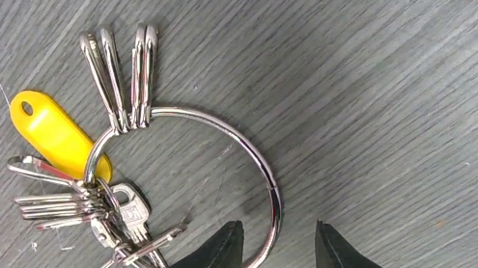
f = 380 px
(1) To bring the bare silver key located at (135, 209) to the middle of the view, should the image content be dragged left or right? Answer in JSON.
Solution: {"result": "right"}
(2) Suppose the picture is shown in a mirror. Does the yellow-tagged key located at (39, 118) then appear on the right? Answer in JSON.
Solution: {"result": "yes"}
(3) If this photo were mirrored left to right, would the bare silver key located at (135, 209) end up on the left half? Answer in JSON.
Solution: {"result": "no"}
